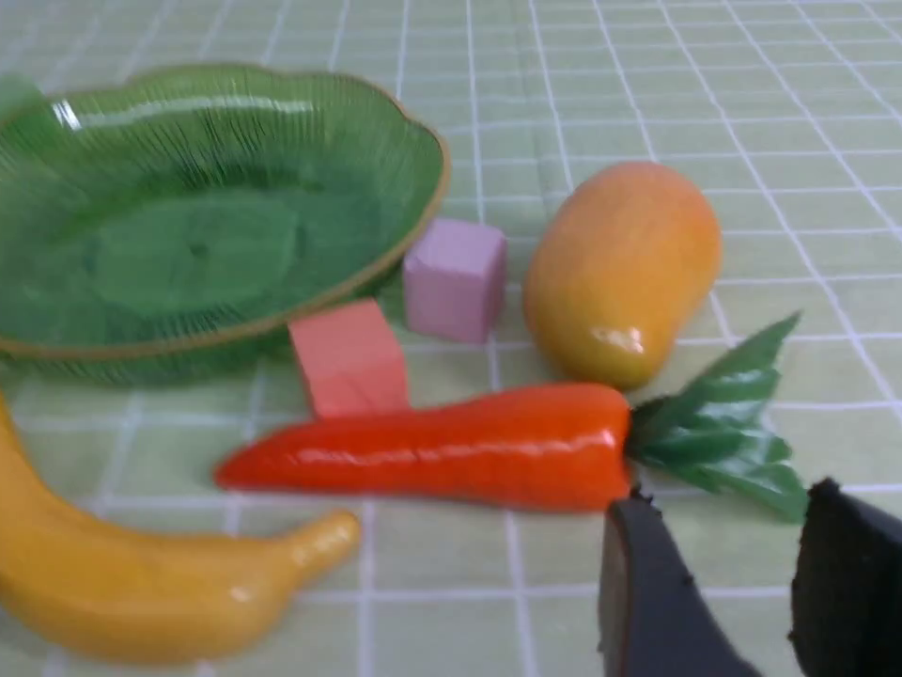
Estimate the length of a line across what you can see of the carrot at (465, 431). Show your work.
Physical span ~ 16.2 cm
Endpoints: (260, 440), (757, 419)
Span in pixels = sqrt((757 - 260)**2 + (440 - 419)**2) = 497 px
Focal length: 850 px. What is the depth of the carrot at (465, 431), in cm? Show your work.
Depth = focal length * physical span / span in pixels = 850 * 16.2 / 497 = 27.7 cm
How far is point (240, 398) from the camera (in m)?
0.33
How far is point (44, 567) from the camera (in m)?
0.25
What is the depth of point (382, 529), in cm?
28.1
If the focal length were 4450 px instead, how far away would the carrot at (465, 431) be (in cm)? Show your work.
Depth = focal length * physical span / span in pixels = 4450 * 16.2 / 497 = 145.1 cm
